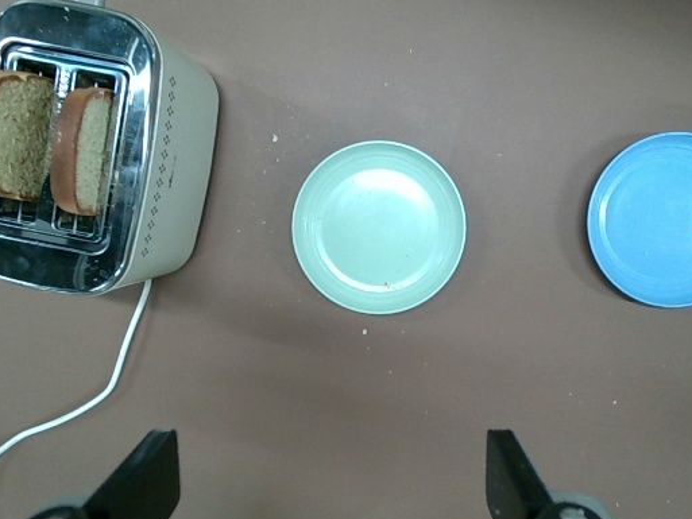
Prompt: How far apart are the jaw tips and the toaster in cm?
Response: 42.6 cm.

